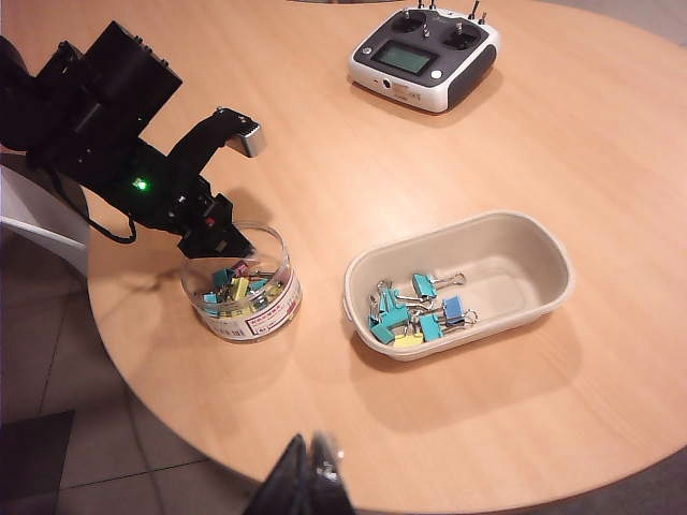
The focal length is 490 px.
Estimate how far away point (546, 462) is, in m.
0.363
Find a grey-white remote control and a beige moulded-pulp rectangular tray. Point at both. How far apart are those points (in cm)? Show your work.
Grey-white remote control: at (426, 59), depth ~ 63.7 cm
Beige moulded-pulp rectangular tray: at (537, 268), depth ~ 44.6 cm
Offset across the image ~ 27.6 cm
Depth offset = 63.7 - 44.6 = 19.1 cm
Straight-line distance = sqrt(offset across the image**2 + depth offset**2) = sqrt(27.6**2 + 19.1**2) = 33.6 cm
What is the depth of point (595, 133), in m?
0.573
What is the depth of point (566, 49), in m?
0.686
